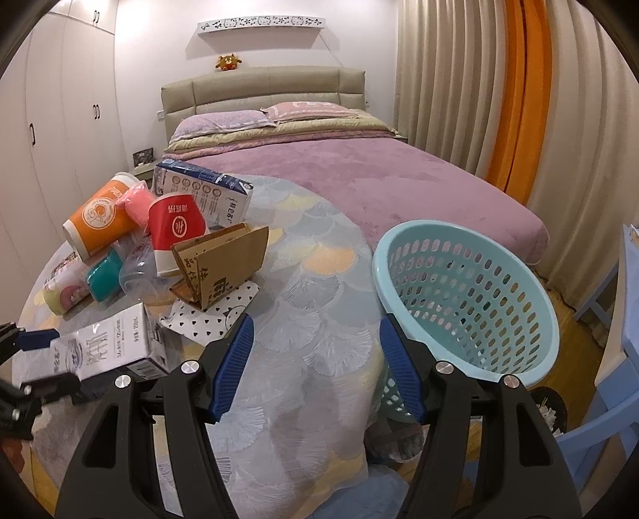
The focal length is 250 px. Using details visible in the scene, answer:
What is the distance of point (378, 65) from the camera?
6.627 feet

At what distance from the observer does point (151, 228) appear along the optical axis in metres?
0.192

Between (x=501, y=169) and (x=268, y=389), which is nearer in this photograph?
(x=268, y=389)

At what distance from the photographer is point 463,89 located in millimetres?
1388

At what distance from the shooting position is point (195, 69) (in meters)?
1.523

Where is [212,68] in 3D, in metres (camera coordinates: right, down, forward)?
(-0.981, -1.747, 1.585)

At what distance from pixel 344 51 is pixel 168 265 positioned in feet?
9.008

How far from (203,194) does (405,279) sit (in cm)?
32.1

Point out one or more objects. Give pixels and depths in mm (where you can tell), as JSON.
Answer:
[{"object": "teal basket", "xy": [467, 296], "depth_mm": 379}, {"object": "blue carton", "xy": [204, 192], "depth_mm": 268}, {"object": "bed", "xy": [360, 180], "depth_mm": 948}, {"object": "blue chair", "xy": [611, 407]}]

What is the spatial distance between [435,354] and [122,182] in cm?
39.2

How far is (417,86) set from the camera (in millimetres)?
1874

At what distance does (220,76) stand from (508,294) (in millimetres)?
2371

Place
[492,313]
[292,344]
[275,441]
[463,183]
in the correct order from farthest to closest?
[463,183], [492,313], [292,344], [275,441]

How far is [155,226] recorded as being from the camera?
0.623 feet

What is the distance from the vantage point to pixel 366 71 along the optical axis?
2040 mm

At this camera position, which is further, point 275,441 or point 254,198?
point 254,198

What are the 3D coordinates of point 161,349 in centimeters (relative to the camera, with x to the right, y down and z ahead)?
(-12.7, 7.2, 15.8)

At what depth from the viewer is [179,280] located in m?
0.199
